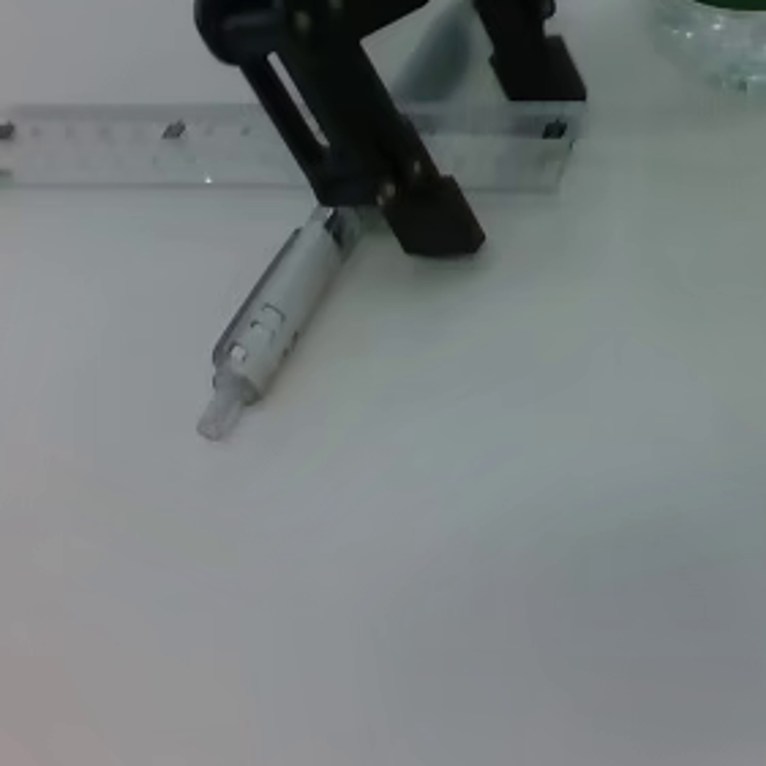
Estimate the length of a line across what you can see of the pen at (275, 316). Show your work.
Physical size ≈ 1.4 cm
Edge pixels: (245, 297), (300, 333)
Size in the image = √((300 − 245)² + (333 − 297)²) = 66 px
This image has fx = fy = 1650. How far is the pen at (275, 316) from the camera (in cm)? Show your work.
Distance = focal length × physical size ÷ size in the image = 1650 × 1.4 ÷ 66 = 35.0 cm
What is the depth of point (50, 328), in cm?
37.3
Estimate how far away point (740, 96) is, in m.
0.405
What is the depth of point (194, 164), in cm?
40.8
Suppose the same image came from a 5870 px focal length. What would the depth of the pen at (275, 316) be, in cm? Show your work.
Distance = focal length × physical size ÷ size in the image = 5870 × 1.4 ÷ 66 = 124.5 cm
